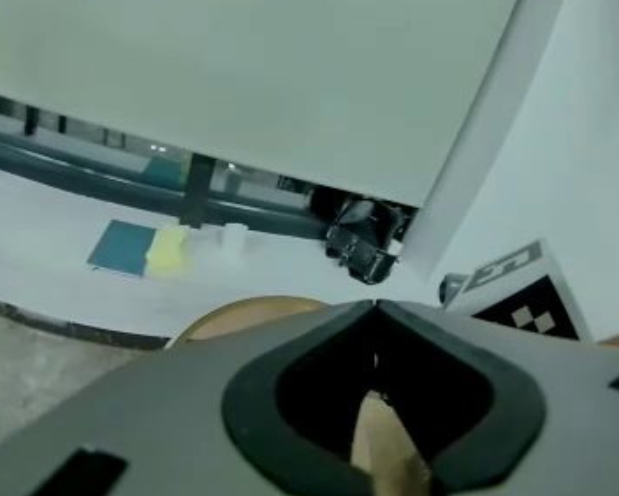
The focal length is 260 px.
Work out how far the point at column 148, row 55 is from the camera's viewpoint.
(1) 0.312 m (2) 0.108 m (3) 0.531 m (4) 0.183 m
(3) 0.531 m

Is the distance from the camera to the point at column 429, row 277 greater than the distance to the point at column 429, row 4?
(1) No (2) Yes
(2) Yes

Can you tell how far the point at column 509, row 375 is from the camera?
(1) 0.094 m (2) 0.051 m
(2) 0.051 m

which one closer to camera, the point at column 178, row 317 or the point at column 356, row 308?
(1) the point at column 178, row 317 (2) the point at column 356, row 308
(2) the point at column 356, row 308

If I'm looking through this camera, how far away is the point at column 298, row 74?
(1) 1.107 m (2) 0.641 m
(2) 0.641 m

